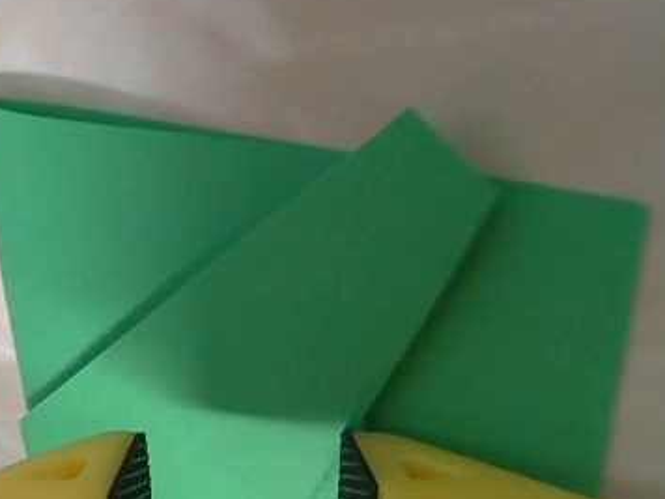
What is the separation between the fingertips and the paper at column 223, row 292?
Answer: The gap is 0.02 metres.
